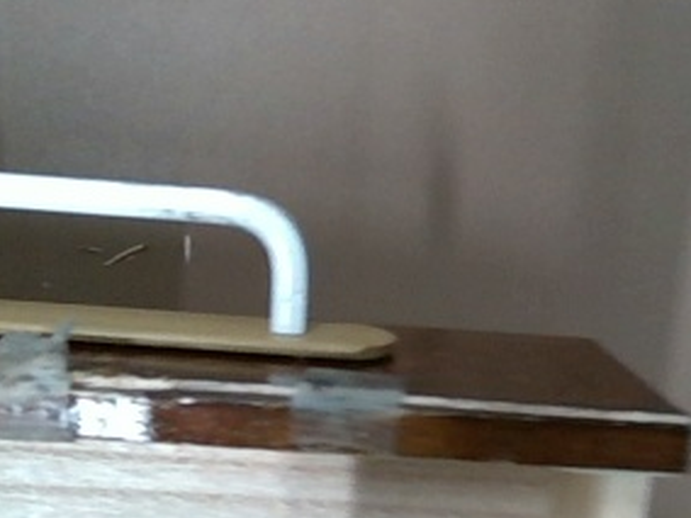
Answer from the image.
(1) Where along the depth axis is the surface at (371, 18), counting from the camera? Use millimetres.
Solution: 346
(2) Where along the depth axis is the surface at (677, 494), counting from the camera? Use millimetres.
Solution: 375
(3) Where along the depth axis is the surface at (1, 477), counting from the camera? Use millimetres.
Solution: 252
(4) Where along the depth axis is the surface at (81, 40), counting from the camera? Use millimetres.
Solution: 351
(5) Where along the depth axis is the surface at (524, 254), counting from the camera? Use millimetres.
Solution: 359
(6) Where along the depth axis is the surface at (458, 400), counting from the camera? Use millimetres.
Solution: 176
